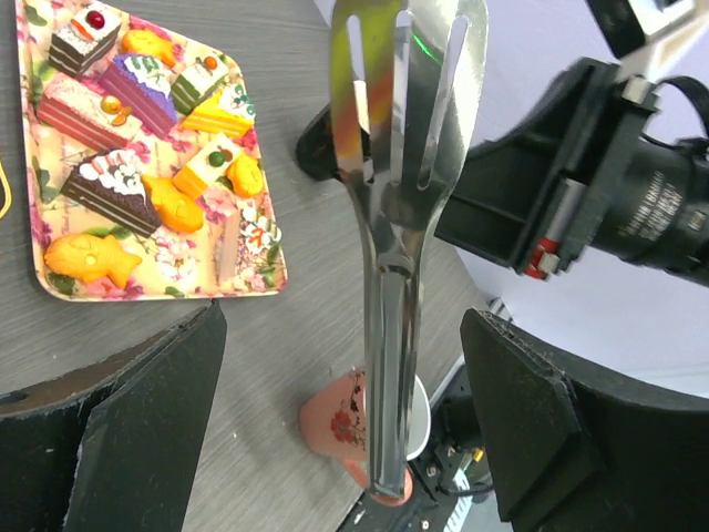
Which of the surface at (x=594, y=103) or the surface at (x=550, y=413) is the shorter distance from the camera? The surface at (x=550, y=413), it seems.
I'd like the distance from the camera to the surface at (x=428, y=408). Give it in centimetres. Roughly 38.1 centimeters.
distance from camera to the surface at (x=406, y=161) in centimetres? Approximately 13.1 centimeters.
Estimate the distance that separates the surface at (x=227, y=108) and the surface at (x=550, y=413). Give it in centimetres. Roughly 43.0 centimeters.
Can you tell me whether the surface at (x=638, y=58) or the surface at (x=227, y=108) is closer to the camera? The surface at (x=638, y=58) is closer.
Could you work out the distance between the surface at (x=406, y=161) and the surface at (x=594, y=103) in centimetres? It's about 11.1 centimeters.
